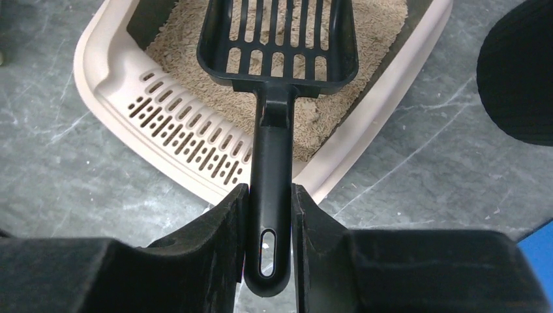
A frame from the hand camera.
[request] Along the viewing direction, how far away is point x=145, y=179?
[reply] 33.7 cm
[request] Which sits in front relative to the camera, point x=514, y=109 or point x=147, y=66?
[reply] point x=147, y=66
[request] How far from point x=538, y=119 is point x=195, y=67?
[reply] 37.8 cm
